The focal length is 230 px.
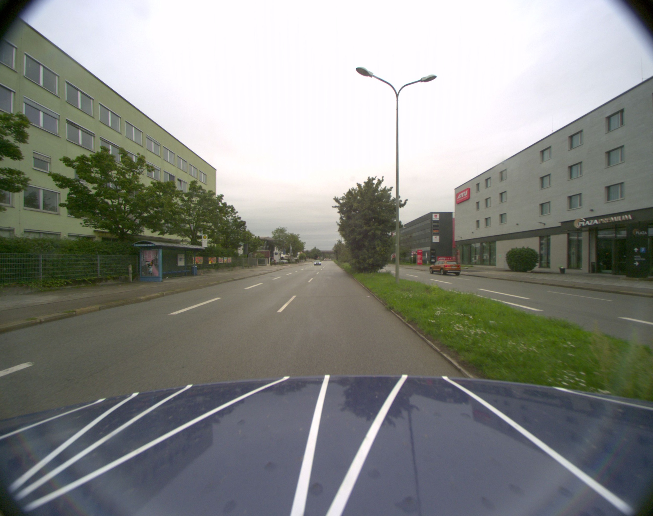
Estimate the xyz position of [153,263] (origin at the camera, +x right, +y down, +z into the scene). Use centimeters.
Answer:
(-1138, 19, 1498)

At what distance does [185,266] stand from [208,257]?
177 inches

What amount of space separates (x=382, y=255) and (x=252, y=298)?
1113cm

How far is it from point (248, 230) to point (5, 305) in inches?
1294

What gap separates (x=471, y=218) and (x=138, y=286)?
46.4 meters

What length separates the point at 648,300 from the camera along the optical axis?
401 inches

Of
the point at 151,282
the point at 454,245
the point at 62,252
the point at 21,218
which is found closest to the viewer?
the point at 62,252

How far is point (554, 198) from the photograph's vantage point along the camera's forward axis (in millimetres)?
25361

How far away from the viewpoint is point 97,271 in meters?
12.7

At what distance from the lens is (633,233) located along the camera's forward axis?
14960mm

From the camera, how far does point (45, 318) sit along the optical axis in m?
6.80

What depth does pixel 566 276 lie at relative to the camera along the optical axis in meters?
18.8

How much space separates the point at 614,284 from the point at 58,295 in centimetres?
2957

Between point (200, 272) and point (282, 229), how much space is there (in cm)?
4424

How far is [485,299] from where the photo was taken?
9464 mm

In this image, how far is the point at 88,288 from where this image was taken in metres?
12.0

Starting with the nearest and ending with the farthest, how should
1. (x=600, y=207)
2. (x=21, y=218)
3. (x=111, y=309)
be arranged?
(x=111, y=309) → (x=21, y=218) → (x=600, y=207)

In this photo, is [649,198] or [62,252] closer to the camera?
[62,252]

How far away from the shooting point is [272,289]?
13015 mm

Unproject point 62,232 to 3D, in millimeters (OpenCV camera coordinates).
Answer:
(-22361, -2344, 19297)

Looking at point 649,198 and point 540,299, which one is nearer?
point 540,299

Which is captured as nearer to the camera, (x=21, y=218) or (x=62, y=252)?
(x=62, y=252)

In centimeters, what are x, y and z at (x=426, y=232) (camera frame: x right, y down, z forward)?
(2426, -689, 5632)
